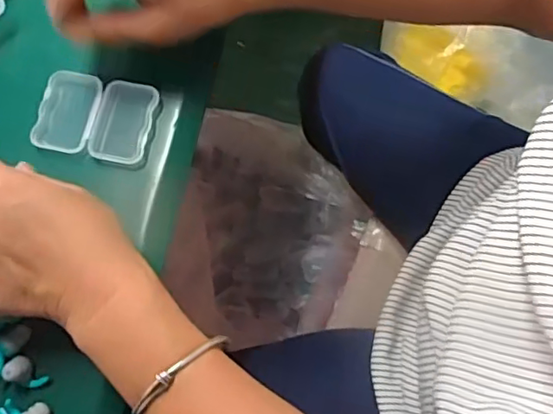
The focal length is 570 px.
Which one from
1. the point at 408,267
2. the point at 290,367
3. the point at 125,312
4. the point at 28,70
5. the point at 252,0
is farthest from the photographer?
the point at 290,367

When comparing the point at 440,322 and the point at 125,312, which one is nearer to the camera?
the point at 125,312

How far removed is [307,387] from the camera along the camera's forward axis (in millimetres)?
525

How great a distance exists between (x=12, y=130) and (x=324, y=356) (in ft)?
1.104

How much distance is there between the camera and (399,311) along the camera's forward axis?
1.535 feet

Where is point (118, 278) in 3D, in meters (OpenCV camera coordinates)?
(-0.081, 0.037, 0.294)

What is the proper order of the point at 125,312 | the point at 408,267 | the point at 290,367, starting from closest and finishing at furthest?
the point at 125,312, the point at 408,267, the point at 290,367

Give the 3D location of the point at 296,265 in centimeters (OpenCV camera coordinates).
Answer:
(2.5, 7.6, 73.5)

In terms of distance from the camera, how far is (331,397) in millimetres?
521

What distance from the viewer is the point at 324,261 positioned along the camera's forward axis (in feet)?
2.345

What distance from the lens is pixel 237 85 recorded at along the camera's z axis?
1208 millimetres

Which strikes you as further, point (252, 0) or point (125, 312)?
point (252, 0)

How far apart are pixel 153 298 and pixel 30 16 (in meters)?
0.254

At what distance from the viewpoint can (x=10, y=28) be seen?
41.7 cm

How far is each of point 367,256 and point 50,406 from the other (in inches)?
13.71

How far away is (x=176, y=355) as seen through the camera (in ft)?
0.922

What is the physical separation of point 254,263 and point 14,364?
42.0 centimetres

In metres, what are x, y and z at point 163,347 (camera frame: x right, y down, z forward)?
(-0.055, 0.069, 0.282)

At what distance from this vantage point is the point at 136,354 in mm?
280

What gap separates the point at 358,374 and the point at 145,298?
11.96 inches

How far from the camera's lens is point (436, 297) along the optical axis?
0.407 metres

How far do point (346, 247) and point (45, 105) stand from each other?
1.212 ft
